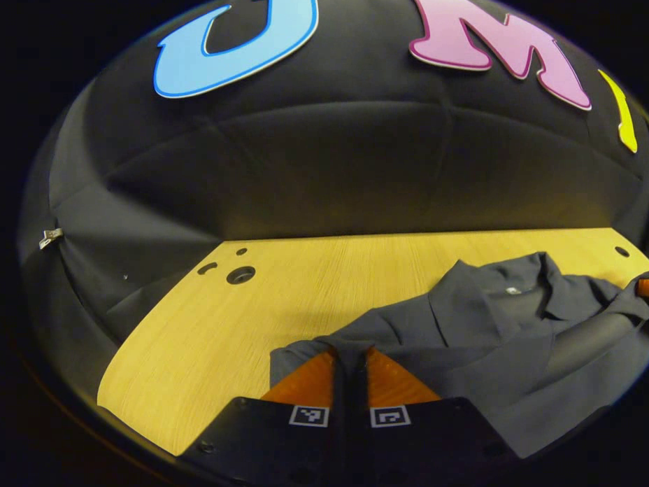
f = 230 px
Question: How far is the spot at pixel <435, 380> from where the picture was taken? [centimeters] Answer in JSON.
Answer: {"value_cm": 13.9}

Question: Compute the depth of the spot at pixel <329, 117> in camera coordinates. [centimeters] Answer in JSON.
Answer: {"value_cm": 25.4}

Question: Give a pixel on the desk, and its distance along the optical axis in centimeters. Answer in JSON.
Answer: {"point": [219, 327], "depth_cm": 25.0}

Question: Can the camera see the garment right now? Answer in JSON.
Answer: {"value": true}

